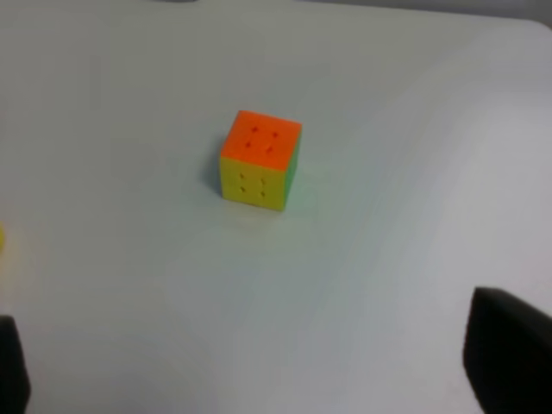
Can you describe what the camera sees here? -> A small multicolored block with orange, yellow and green faces sits on a plain, pale tabletop. Dark gripper fingertips show at the lower left and lower right corners, and a bit of something yellow peeks in at the left edge. The far edge of the table is visible along the top, with a dark object partly cut off there.
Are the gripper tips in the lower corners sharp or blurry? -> They look blurry and out of focus.
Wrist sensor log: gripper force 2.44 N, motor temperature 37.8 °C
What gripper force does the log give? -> 2.44 N
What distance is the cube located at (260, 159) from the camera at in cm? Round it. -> Its depth is about 39 centimetres.
